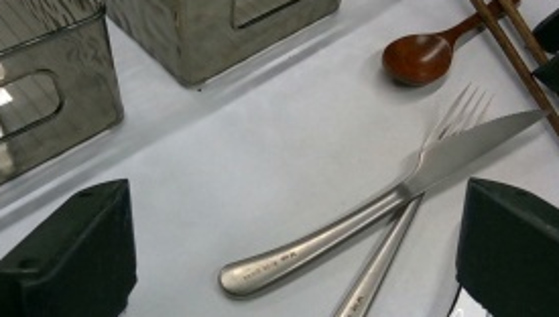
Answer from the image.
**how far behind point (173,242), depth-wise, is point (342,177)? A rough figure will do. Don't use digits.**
Four centimetres

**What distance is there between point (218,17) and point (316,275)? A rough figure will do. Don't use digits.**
Fifteen centimetres

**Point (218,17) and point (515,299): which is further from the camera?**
Point (218,17)

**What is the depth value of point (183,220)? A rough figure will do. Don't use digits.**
Twenty-three centimetres

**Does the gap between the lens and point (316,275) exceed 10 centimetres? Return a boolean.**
True

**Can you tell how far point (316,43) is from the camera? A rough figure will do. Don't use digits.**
Thirty-two centimetres

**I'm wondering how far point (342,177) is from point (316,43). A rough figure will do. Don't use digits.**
Twelve centimetres

